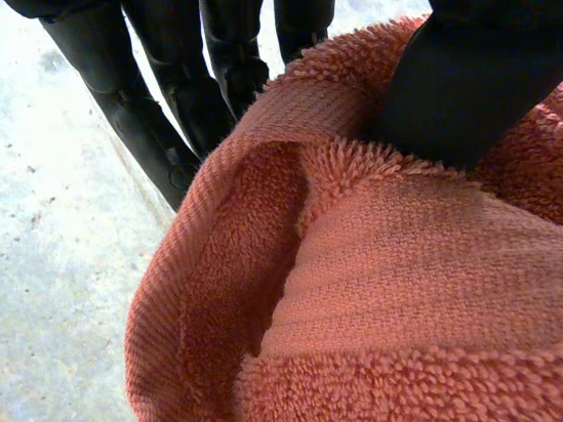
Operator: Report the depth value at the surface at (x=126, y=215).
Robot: 64.7 centimetres
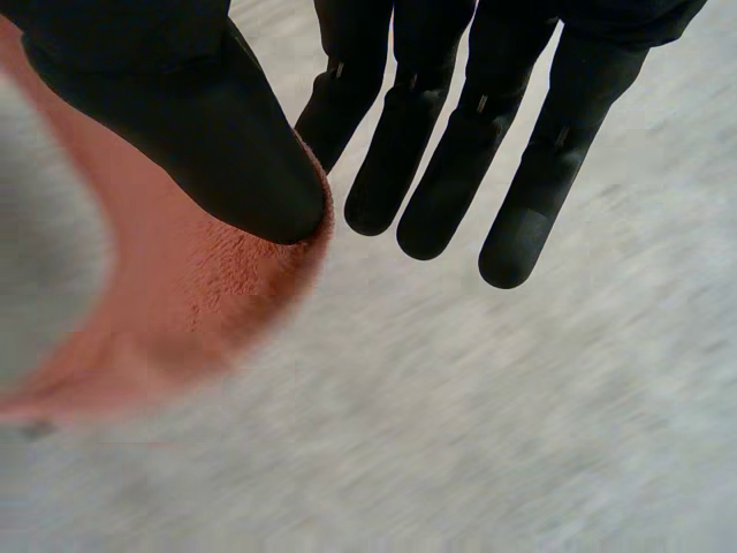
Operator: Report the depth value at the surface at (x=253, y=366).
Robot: 51.3 centimetres
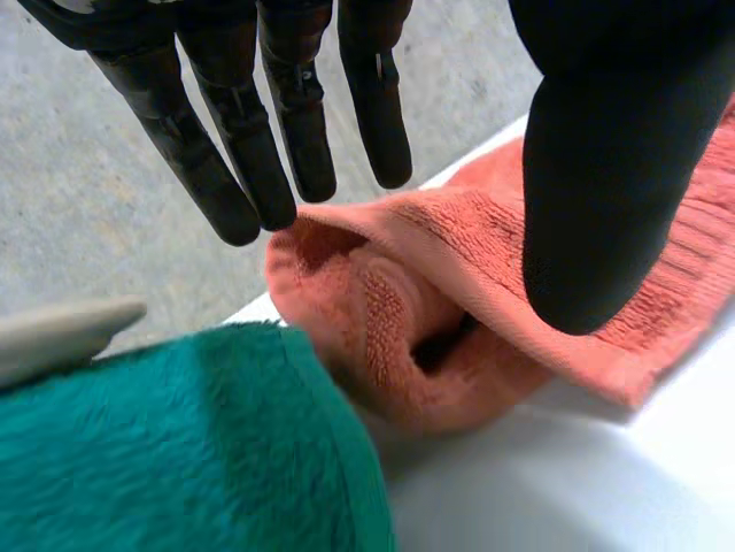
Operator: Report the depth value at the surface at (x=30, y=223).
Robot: 48.9 centimetres
